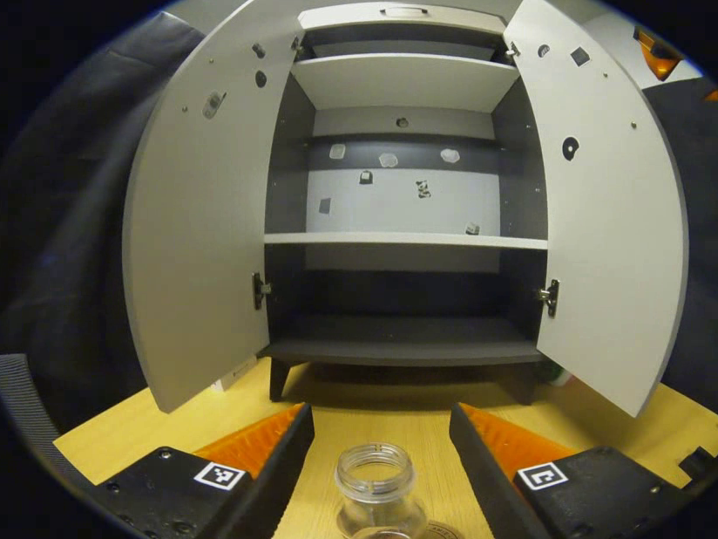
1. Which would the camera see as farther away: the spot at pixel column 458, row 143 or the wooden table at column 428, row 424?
the spot at pixel column 458, row 143
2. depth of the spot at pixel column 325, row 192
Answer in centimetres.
about 67.7 centimetres
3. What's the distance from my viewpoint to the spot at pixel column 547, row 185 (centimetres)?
about 35.3 centimetres
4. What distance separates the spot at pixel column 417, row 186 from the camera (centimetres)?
about 64.8 centimetres
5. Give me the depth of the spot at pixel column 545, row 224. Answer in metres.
about 0.394 metres
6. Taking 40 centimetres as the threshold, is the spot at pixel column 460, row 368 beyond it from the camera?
yes
